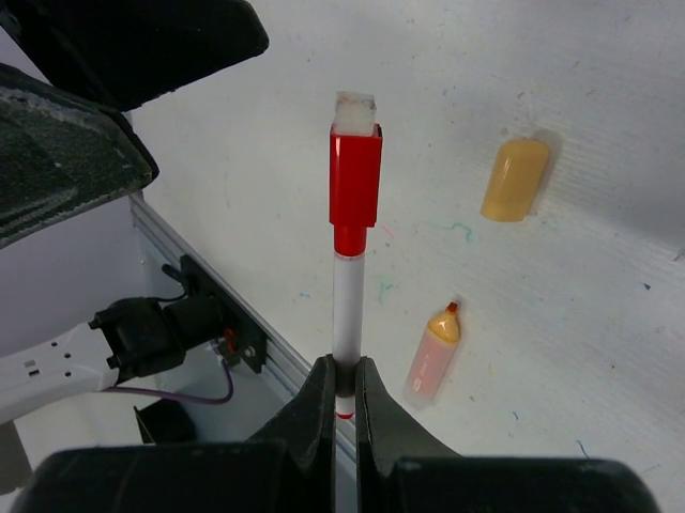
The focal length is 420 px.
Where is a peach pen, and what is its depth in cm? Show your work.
Location: (432, 348)
Endpoints: (418, 348), (452, 360)
Span in the image = sqrt((452 - 418)^2 + (360 - 348)^2) = 36 px
Physical span: about 2.4 cm
Depth = focal length * physical span / span in the image = 420 * 2.4 / 36 = 28.0 cm
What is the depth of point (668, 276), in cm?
18.2
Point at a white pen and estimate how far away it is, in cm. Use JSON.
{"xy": [345, 305], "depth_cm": 12.3}
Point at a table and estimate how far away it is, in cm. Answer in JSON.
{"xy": [599, 63], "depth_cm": 17.5}
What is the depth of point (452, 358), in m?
0.293
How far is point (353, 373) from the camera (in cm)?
13.5
